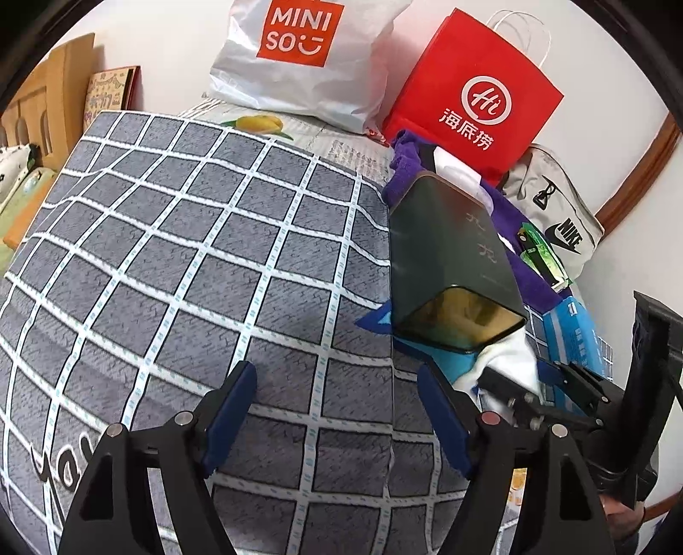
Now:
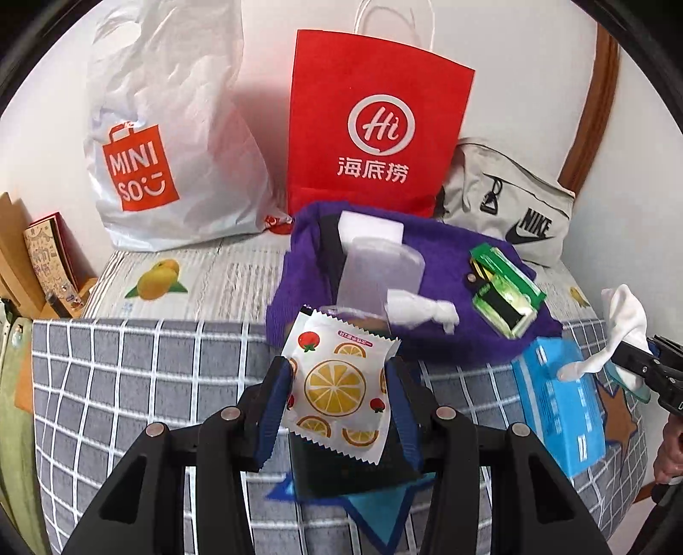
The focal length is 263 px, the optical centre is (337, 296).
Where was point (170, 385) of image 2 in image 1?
[270, 186]
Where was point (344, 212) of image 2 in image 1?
[438, 147]
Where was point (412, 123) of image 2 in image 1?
[508, 110]
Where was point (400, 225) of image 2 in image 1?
[479, 176]
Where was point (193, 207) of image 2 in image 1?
[327, 80]
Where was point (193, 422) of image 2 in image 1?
[287, 224]
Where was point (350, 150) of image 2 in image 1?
[456, 107]
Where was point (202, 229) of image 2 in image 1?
[323, 103]
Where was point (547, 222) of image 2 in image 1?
[579, 238]
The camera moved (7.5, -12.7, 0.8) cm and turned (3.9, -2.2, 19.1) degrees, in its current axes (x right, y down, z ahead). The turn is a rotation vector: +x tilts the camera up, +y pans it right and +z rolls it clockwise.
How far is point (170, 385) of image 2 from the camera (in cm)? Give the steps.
Same point in image 1: (270, 186)
Lens distortion: too large to triangulate
Depth by eye: about 18.2 cm
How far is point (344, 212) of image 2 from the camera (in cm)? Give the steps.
Same point in image 1: (438, 147)
Lens distortion: too large to triangulate
Depth by eye: about 31.8 cm
